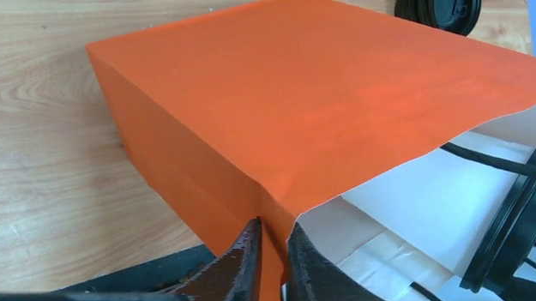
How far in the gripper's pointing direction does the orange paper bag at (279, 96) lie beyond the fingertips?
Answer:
6.9 centimeters
